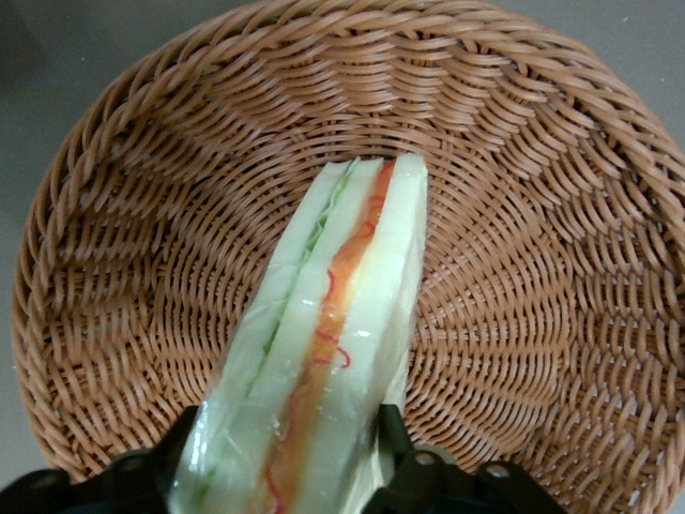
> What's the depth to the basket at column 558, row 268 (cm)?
Depth: 19.8 cm.
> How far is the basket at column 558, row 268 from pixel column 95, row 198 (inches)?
I get 8.1 in.
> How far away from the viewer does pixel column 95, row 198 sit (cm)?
It's 16.4 cm away.
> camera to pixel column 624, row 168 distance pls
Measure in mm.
About 153 mm.
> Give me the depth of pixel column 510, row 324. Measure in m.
Estimated at 0.203 m.
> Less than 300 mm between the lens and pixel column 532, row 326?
yep
